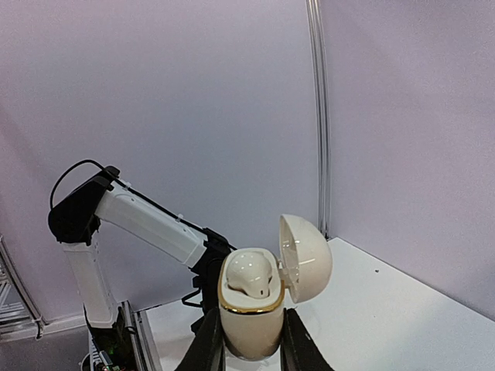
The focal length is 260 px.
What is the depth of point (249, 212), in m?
0.81
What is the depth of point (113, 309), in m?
0.42
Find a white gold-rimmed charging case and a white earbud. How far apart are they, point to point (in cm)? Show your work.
White gold-rimmed charging case: at (251, 321), depth ~ 7.4 cm
White earbud: at (248, 273), depth ~ 8.1 cm
Offset across the image ~ 1.4 cm
Depth offset = 8.1 - 7.4 = 0.7 cm
Total distance = sqrt(offset across the image**2 + depth offset**2) = sqrt(1.4**2 + 0.7**2) = 1.6 cm
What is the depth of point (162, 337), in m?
0.55
